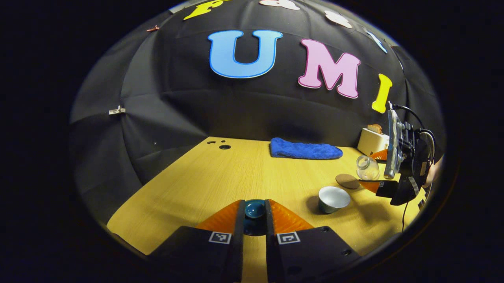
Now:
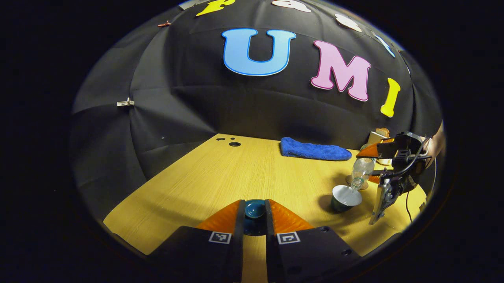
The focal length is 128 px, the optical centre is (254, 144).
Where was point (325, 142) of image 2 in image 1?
[316, 141]
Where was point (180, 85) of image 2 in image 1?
[169, 90]
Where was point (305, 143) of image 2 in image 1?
[295, 142]
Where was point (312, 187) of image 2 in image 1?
[300, 188]
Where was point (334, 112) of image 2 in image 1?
[323, 111]
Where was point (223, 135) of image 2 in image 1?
[214, 138]
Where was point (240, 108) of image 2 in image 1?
[228, 111]
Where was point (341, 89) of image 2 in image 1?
[329, 87]
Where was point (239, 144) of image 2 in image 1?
[229, 146]
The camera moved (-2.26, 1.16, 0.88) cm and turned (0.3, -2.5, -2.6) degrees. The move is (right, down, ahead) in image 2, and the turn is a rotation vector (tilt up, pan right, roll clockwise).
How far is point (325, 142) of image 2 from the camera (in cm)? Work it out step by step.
In image 1: (316, 141)
Lens distortion: too large to triangulate
Estimated depth ≈ 65.5 cm
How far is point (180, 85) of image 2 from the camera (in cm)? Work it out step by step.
In image 1: (169, 90)
Lens distortion: too large to triangulate
Estimated depth ≈ 49.4 cm
